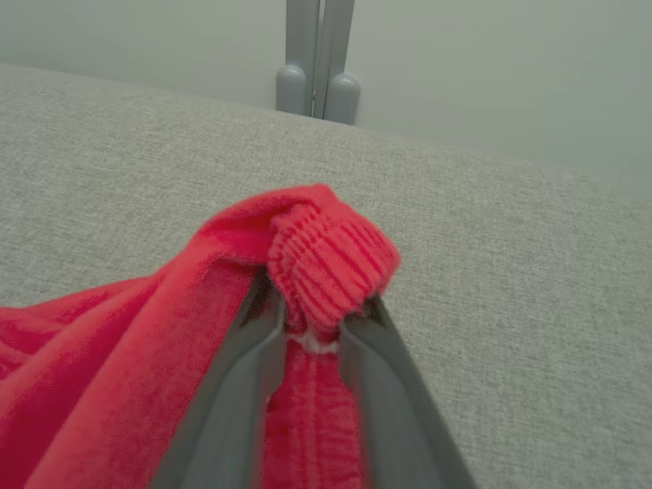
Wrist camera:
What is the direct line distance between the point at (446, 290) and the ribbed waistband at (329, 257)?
It's about 11.5 cm.

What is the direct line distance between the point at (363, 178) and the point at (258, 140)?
It's about 6.5 cm.

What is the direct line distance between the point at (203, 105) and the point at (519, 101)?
It's about 39.4 cm.

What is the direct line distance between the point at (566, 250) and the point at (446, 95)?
It's about 35.3 cm.

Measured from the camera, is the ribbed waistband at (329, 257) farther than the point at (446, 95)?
No

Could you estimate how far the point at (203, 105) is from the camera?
Roughly 26.4 cm.

